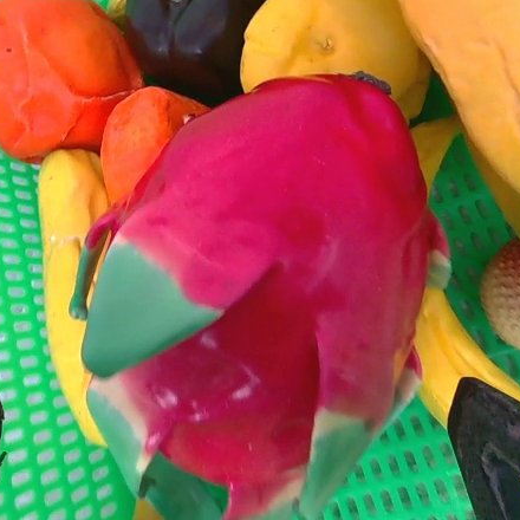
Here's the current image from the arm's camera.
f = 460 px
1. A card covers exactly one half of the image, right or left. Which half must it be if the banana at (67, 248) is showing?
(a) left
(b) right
b
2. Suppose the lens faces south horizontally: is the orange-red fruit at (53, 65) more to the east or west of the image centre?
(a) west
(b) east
b
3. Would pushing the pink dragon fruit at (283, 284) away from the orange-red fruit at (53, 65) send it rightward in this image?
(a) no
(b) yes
b
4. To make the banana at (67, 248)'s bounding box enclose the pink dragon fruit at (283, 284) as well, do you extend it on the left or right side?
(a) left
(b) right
b
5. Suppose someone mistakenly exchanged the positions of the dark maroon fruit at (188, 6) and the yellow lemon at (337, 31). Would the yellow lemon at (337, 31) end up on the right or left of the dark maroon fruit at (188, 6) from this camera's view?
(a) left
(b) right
a
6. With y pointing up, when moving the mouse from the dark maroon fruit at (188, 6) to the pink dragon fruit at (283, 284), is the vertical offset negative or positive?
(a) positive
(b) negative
b
